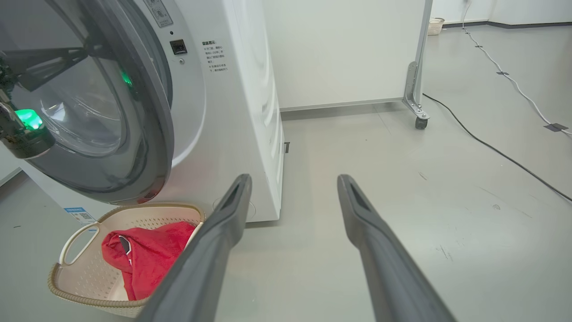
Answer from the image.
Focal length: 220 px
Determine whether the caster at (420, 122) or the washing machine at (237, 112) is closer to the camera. the washing machine
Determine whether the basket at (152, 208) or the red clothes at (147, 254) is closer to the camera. the red clothes
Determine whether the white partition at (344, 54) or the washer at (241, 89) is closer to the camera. the washer
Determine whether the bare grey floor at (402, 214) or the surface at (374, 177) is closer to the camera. the bare grey floor at (402, 214)
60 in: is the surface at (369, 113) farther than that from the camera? nope
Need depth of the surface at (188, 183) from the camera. 48.9 cm
